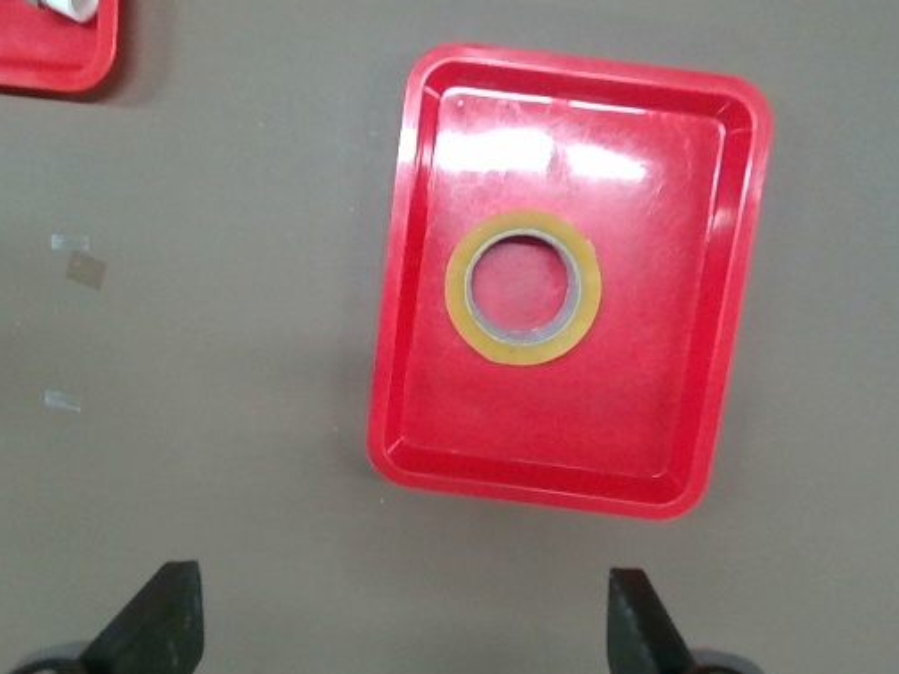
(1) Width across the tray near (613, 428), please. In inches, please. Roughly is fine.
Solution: 10 in
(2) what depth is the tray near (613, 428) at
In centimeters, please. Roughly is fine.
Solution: 55 cm
